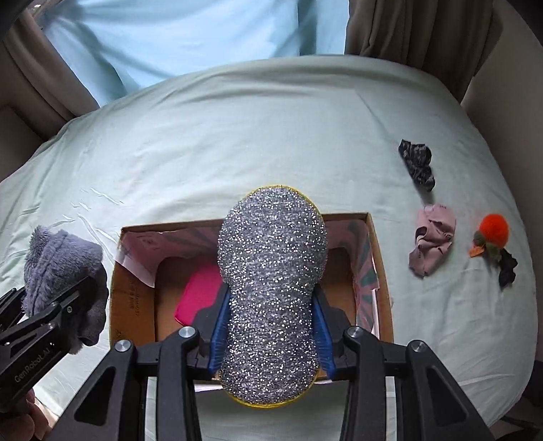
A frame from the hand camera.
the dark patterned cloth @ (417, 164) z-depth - 32 centimeters
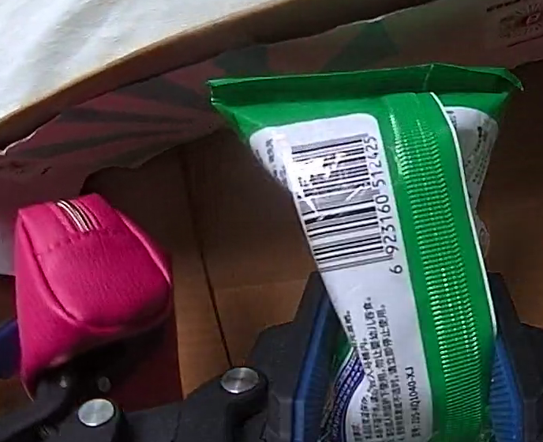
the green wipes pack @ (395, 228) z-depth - 9 centimeters
